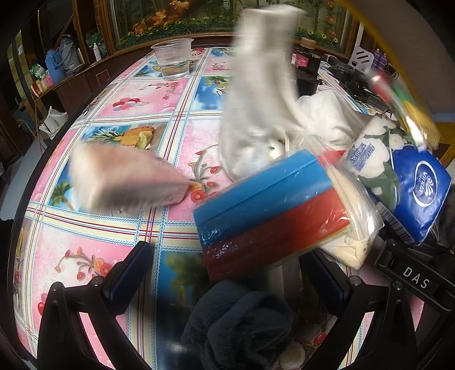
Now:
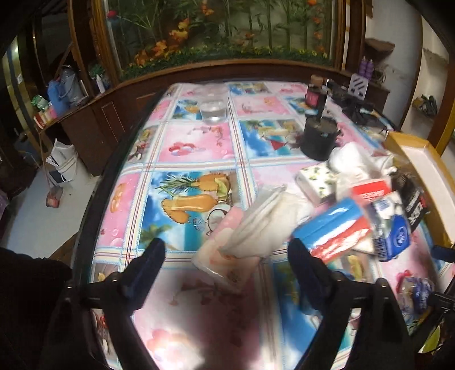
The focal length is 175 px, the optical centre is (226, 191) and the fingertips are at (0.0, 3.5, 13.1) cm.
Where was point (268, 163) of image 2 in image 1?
[211, 117]
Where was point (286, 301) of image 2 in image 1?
[168, 313]
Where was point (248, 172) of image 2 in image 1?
[181, 125]
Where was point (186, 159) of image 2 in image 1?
[124, 113]
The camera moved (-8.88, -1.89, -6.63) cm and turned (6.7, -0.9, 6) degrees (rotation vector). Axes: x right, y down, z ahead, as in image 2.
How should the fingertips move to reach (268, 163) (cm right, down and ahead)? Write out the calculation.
In image 1: (211, 117)
Lens distortion: small
With the camera's turn undone = (211, 117) rotated by (-6.7, 0.9, -6) degrees = (208, 142)
Shift in x = 208 − 268 = -60 px
Pixels from centre = 208 − 226 = -18 px
Depth = (focal length × move right − pixels from centre × move ahead) / shift = (175 × (-8.88) − (-18) × (-6.63)) / (-60) = (-1554 − 119.34) / (-60) = -1673.34 / (-60) = 27.9 cm
Right of the camera ≈ 6.9 cm
Down from the camera ≈ -4.5 cm
From the fingertips = (right, down, depth) − fingertips = (6.9, -4.5, 27.9) − (0.0, 3.5, 13.1) = (6.9, -8.0, 14.8) cm
Between the fingers? no
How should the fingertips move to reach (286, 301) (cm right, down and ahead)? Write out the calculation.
In image 1: (168, 313)
Lens distortion: too large to triangulate
Depth by eye ≈ 14.6 cm
Right of the camera ≈ 6.2 cm
Down from the camera ≈ 11.2 cm
From the fingertips = (right, down, depth) − fingertips = (6.2, 11.2, 14.6) − (0.0, 3.5, 13.1) = (6.2, 7.7, 1.5) cm
Between the fingers? no
